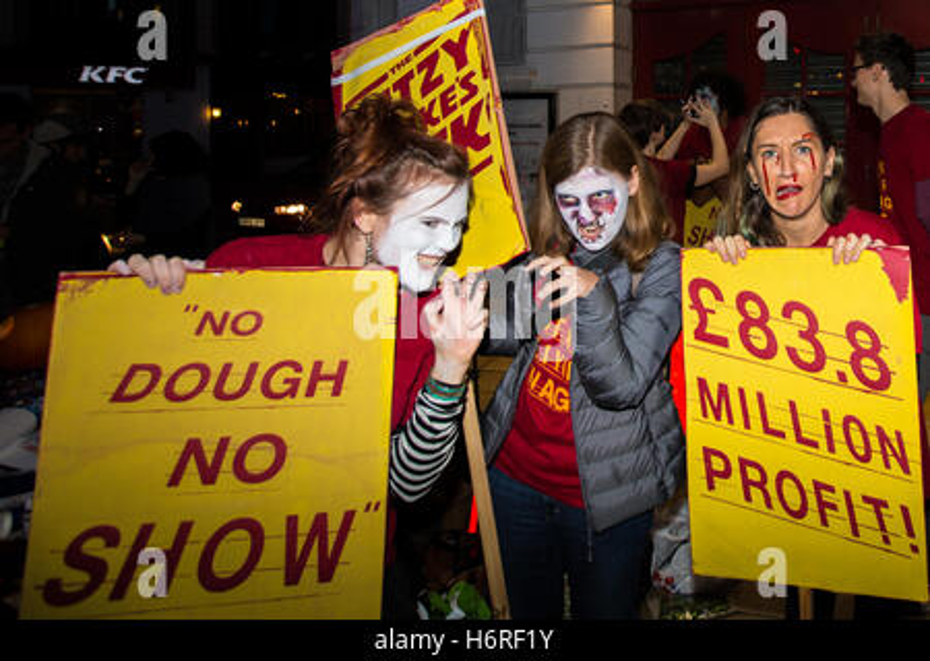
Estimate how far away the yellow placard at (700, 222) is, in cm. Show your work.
Edge pixels: (691, 199), (691, 247)
Actual span ≈ 26.1 cm
Span in the image = 247 - 199 = 48 px
Focal length ≈ 840 px
Depth = focal length × actual span / span in the image = 840 × 26.1 / 48 = 456.8 cm
